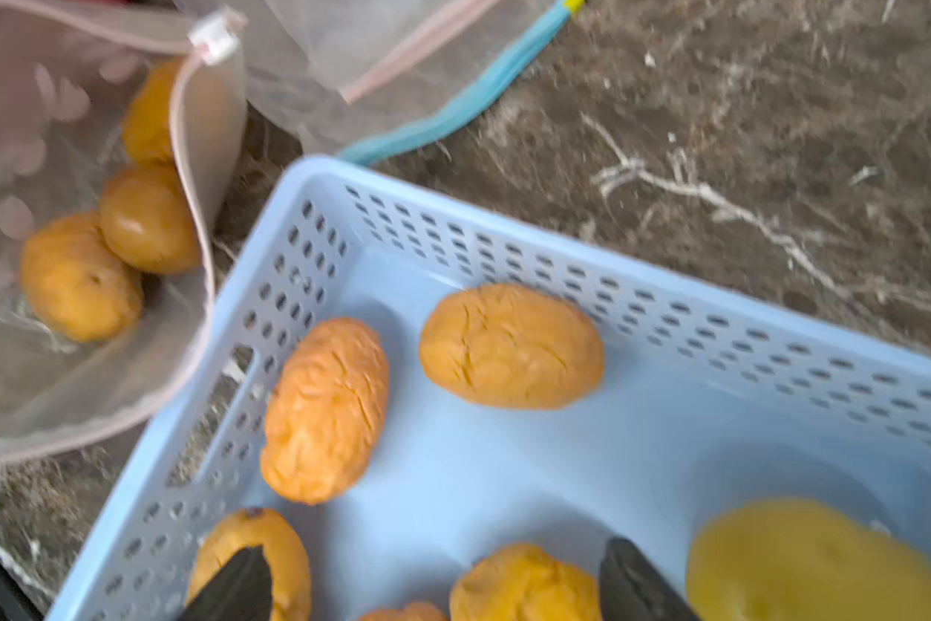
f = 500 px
[request] If y coordinates were measured upward from the bottom edge of the photo, which of the smooth orange-tan oval potato at (333, 388) or the yellow-orange potato at (81, 286) would have the larger y?
[reply] the yellow-orange potato
[request] Which way, left or right, is the correct direction to pan the camera to centre the blue basket at (744, 404)?
[reply] right
[request] To push the yellow-orange potato at (81, 286) away from the smooth orange-tan oval potato at (333, 388), which side of the yellow-orange potato at (81, 286) does my hand go on, left or right, from the camera's view?
[reply] right
[request] Suppose a light puff of air blows the yellow-orange potato at (81, 286) slightly toward the camera's right. Do the yellow-orange potato at (81, 286) and the smooth orange-tan oval potato at (333, 388) end up further apart or closer together?
[reply] closer together
[request] Would rotating the camera to the left push the blue basket at (744, 404) further from the centre of view?
[reply] yes
[request] If a horizontal line swept down the image from its top edge, which would it touch first, the smooth orange-tan oval potato at (333, 388) or the yellow-orange potato at (81, 286)?
[reply] the yellow-orange potato
